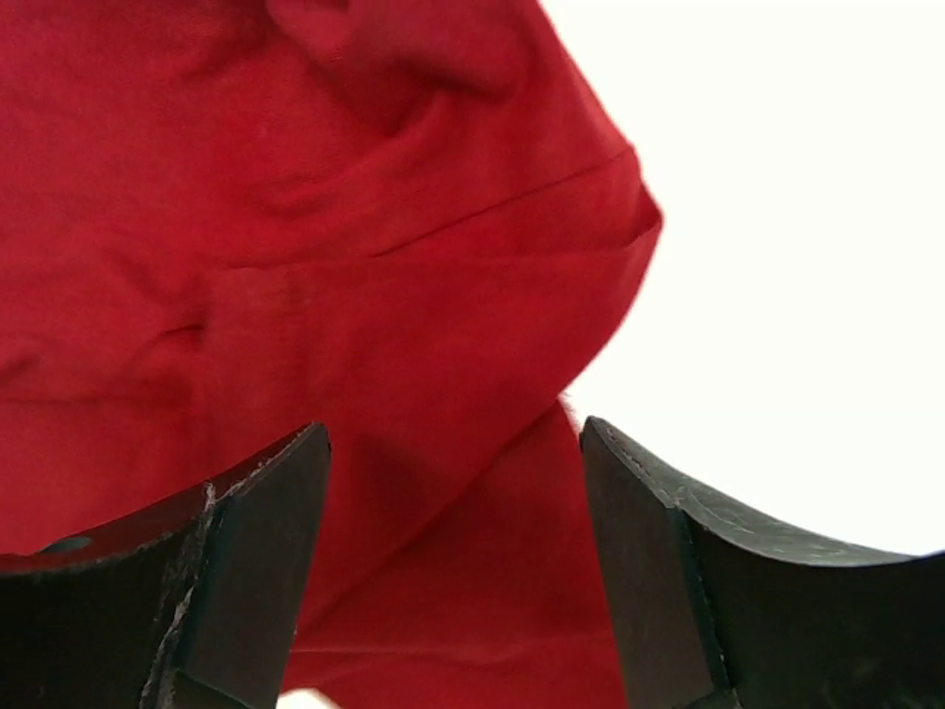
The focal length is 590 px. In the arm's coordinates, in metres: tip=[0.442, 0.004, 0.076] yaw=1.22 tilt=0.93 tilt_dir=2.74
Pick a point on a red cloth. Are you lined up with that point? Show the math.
Red cloth: at (369, 217)
Going straight down, the gripper lands at: (452, 426)
Error right in the picture: about -0.026 m
Error up in the picture: about 0.065 m
Picture right, in the arm's axes = (cos(yaw), sin(yaw)) = (cos(1.22), sin(1.22)) = (0.344, 0.939)
Picture up, in the arm's axes = (-sin(yaw), cos(yaw)) = (-0.939, 0.344)
Move = error right * picture right + error up * picture up = -0.026 * (0.344, 0.939) + 0.065 * (-0.939, 0.344) = (-0.070, -0.002) m
Goal = tip + move = (0.442, 0.004) + (-0.070, -0.002) = (0.372, 0.002) m
Length of the move = sqrt((-0.070)^2 + (-0.002)^2) = 0.070 m
Lined up (within 0.02 m)? 0.070 >= 0.02, so no
